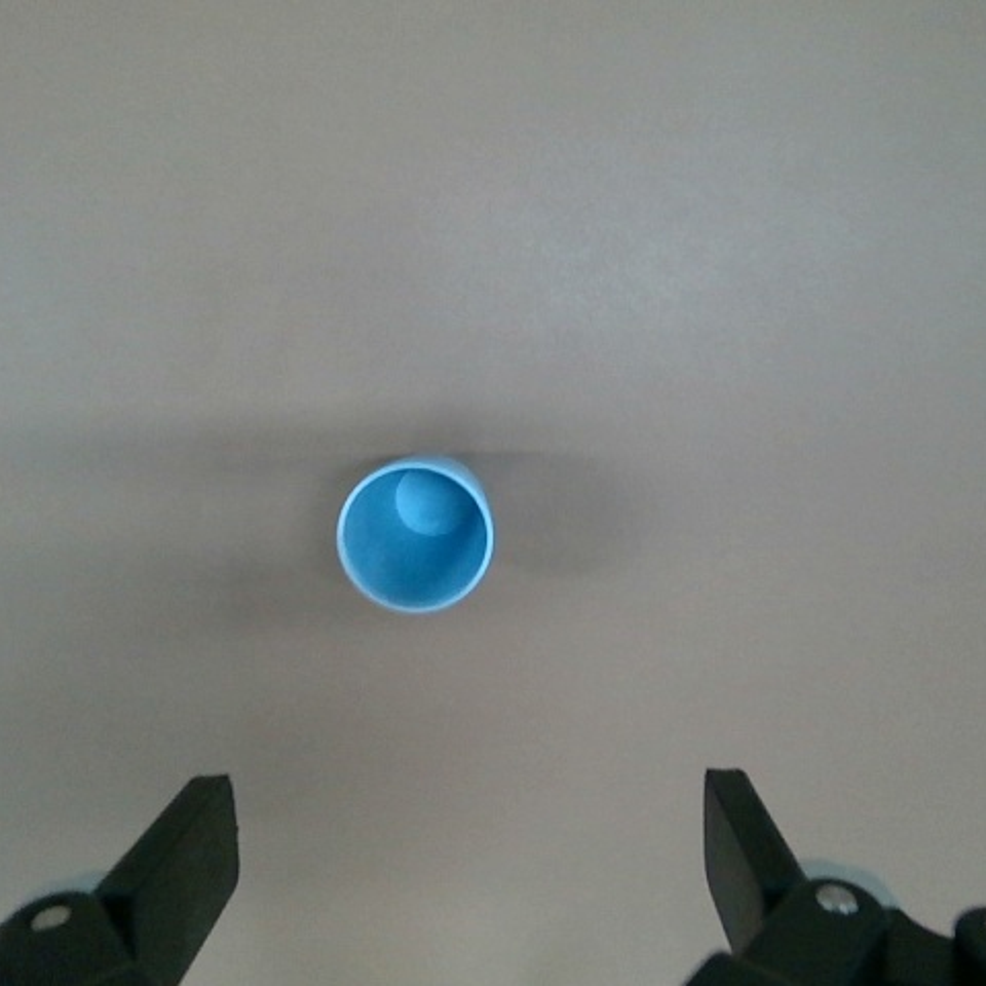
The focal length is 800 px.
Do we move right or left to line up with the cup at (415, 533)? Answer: The answer is left.
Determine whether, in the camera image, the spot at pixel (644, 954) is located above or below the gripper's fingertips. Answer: In the camera image, the spot at pixel (644, 954) is below the gripper's fingertips.
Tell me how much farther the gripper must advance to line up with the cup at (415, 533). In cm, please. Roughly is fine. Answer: 34 cm ahead.
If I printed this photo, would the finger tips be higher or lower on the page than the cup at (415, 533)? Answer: The finger tips are lower in the photo.
